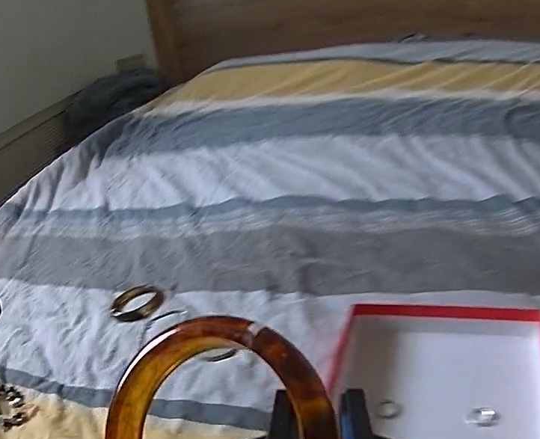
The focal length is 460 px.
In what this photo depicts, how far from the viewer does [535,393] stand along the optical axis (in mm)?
358

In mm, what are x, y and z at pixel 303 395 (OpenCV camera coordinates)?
(8, 44, 108)

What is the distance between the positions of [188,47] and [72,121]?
0.629m

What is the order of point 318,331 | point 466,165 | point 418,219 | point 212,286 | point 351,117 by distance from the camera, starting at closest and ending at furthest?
point 318,331 < point 212,286 < point 418,219 < point 466,165 < point 351,117

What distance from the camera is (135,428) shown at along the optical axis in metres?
0.127

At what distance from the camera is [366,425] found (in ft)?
0.303

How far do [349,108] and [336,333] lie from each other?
2.946ft

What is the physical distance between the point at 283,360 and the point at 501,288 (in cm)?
46.9

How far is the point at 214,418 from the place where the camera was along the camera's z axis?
412mm

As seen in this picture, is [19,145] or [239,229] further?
[19,145]

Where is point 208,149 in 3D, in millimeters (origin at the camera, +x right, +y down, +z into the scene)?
(-157, -177, 1149)

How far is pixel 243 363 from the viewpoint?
0.473m

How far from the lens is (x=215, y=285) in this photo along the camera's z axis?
0.610 meters

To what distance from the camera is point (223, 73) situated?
1642 millimetres

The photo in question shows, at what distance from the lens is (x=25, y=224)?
3.095ft

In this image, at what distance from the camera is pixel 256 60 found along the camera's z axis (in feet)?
5.421

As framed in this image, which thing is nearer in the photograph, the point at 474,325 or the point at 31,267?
the point at 474,325

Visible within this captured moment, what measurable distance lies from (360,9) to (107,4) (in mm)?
1212

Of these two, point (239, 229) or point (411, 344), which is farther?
point (239, 229)

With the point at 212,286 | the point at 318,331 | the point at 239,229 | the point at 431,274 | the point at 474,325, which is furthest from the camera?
the point at 239,229

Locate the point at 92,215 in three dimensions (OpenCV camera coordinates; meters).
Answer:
(-0.375, -0.018, 0.923)

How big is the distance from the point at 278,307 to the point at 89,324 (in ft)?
0.873
